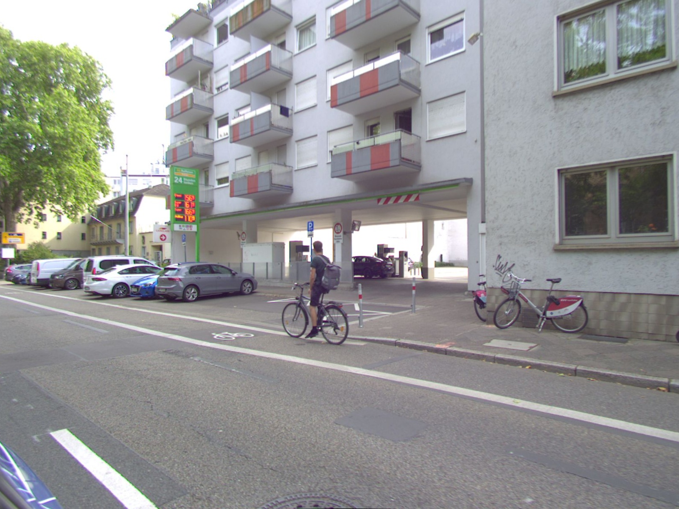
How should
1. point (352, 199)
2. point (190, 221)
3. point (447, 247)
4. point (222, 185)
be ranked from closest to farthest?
point (352, 199) → point (190, 221) → point (222, 185) → point (447, 247)

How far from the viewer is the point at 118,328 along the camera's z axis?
9997mm

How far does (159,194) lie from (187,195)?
41669mm

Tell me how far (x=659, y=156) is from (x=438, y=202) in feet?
37.1

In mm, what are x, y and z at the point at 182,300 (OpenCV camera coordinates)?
(-5999, 1691, 16325)

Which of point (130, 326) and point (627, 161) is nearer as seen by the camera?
point (627, 161)

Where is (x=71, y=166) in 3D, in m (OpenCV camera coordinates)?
(-29.77, -9.54, 47.60)

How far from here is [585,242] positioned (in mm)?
7696

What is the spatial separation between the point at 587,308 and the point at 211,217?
21.6 meters

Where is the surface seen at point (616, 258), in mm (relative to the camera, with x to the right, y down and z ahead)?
(4887, 60, 7360)

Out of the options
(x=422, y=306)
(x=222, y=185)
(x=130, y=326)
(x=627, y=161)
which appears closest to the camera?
(x=627, y=161)

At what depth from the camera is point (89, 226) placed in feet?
228

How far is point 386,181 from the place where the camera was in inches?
674

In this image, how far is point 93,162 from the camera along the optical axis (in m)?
54.6

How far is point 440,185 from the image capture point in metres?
14.8

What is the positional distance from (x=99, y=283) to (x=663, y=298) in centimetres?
1952

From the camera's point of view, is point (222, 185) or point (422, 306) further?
point (222, 185)

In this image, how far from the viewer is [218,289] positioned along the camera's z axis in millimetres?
17420

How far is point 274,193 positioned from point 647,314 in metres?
16.9

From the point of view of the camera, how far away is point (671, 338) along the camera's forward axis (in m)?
6.80

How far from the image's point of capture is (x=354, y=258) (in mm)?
20091

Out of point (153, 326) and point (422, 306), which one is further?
point (422, 306)

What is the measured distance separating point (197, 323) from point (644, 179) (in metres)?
11.2
